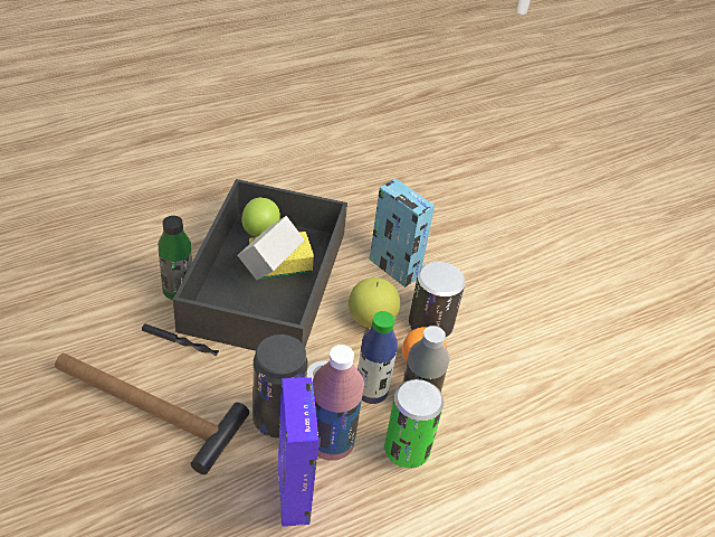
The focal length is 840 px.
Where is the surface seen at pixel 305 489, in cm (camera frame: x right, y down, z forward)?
(-6.4, 27.0, 102.4)

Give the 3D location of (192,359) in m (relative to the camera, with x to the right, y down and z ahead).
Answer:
(-0.249, 0.137, 1.262)

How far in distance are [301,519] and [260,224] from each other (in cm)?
49.8

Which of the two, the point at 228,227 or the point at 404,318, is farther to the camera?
the point at 228,227

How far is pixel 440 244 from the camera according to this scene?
4.913 ft

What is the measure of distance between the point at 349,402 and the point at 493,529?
26.1 centimetres

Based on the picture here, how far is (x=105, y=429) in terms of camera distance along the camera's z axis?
3.812 ft

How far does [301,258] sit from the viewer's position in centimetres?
138.0

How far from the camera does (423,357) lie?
1.149m

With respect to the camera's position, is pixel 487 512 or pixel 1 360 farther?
pixel 1 360

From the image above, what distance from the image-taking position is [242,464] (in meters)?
1.142

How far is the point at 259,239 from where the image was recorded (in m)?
1.289

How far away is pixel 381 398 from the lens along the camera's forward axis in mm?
1232

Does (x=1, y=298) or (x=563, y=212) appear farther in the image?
(x=563, y=212)

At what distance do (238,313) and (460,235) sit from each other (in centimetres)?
47.8

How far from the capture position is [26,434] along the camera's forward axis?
114.4 centimetres

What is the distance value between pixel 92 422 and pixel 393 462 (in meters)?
0.424
